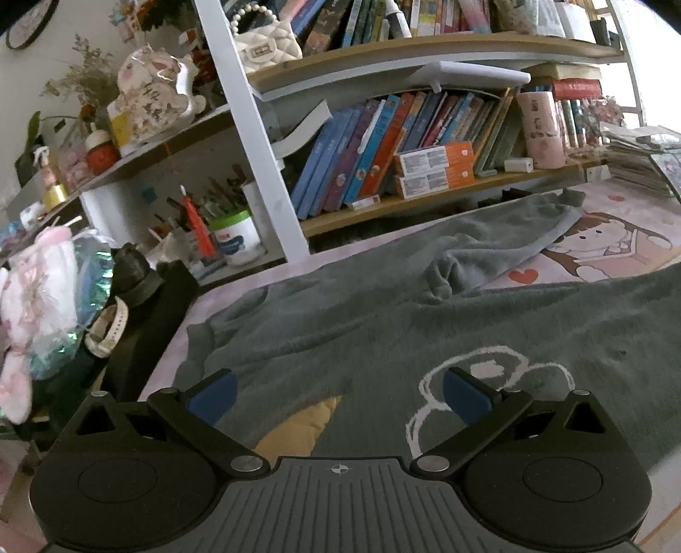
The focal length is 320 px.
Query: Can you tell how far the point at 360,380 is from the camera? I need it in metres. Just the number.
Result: 0.23
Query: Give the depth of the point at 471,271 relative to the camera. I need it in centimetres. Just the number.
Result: 29
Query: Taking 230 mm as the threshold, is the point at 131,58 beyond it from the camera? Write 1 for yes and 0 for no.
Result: 1
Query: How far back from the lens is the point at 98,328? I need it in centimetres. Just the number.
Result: 38
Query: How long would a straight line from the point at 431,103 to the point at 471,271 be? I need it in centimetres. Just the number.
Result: 42
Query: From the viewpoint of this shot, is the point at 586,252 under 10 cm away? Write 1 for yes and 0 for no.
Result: 0
